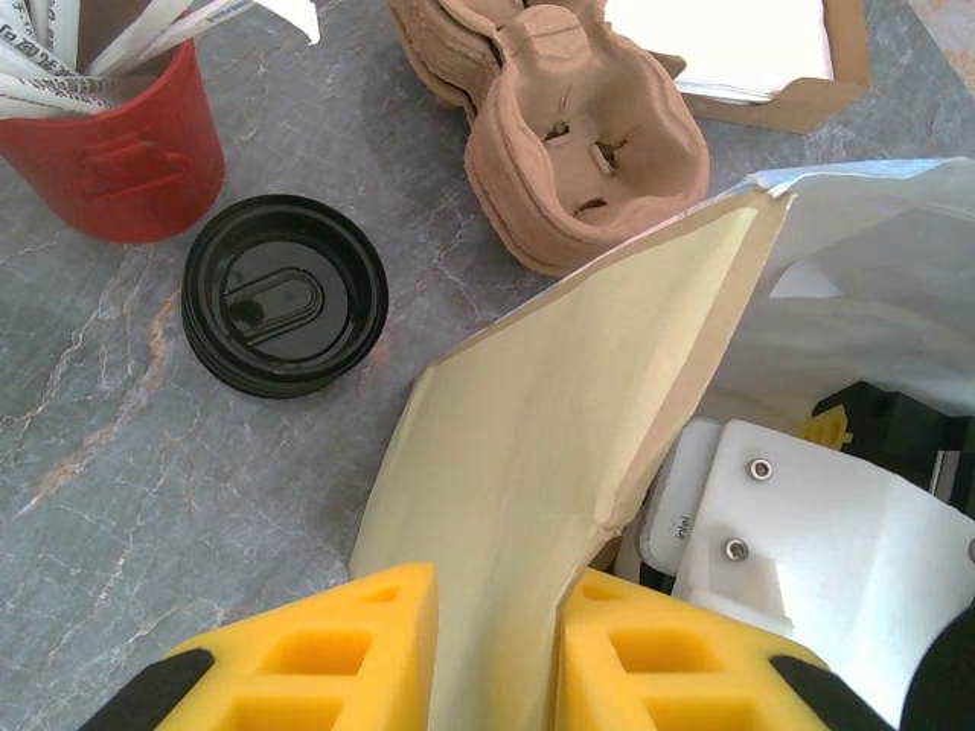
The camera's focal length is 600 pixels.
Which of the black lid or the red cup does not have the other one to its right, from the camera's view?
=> the black lid
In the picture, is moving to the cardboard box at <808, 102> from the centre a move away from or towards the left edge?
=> away from
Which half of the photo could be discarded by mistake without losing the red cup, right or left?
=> right
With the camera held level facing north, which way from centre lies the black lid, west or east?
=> west
